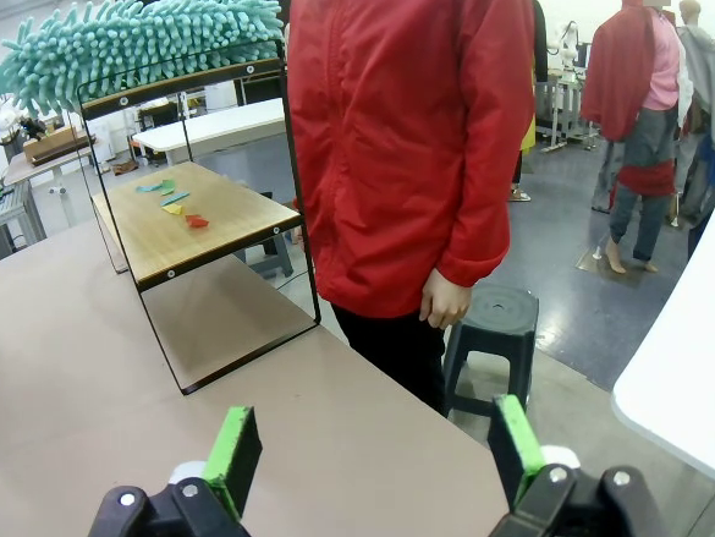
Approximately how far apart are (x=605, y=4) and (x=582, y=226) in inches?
109.82

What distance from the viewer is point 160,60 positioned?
0.369 m

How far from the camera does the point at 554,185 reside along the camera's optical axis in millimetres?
3278

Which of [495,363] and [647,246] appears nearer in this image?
[495,363]

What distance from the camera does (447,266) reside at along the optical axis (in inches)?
24.53

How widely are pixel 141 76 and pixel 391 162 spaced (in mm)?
346

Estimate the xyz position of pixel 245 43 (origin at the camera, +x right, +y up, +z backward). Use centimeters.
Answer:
(-11.6, 23.5, -40.7)

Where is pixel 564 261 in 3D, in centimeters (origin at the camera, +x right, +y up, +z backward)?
(115.9, 4.9, -228.7)

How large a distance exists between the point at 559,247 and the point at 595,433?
1.386m

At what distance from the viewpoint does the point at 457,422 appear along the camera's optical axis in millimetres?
1378

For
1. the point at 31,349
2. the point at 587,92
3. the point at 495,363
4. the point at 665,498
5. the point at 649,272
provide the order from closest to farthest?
the point at 31,349 → the point at 665,498 → the point at 495,363 → the point at 587,92 → the point at 649,272

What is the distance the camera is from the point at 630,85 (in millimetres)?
1693

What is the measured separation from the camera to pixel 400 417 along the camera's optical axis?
0.445 m

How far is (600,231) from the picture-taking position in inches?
100.91

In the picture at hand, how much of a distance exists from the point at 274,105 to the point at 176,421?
2129 mm

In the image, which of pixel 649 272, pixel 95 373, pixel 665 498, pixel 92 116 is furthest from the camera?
pixel 649 272

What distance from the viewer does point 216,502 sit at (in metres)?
0.087

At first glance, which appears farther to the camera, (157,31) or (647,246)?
(647,246)

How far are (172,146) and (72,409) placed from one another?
1.465 metres

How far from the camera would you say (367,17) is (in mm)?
532

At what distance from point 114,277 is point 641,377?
873 millimetres

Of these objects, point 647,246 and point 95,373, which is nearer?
point 95,373

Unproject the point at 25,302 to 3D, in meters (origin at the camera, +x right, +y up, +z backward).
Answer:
(-0.663, -0.061, -0.698)
